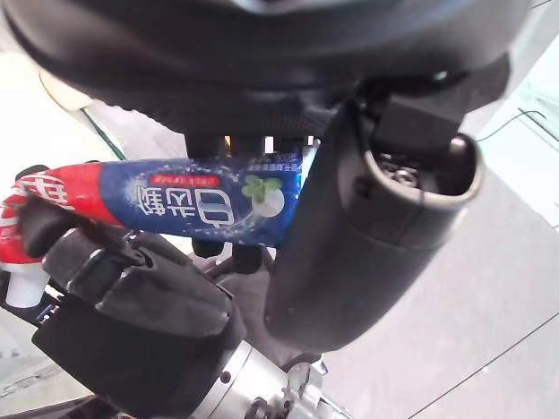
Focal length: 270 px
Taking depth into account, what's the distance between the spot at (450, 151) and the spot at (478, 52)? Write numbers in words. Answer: Two centimetres.
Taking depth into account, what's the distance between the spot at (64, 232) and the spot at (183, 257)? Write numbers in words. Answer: Five centimetres.
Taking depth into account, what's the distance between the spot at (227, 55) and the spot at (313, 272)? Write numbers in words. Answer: Six centimetres.
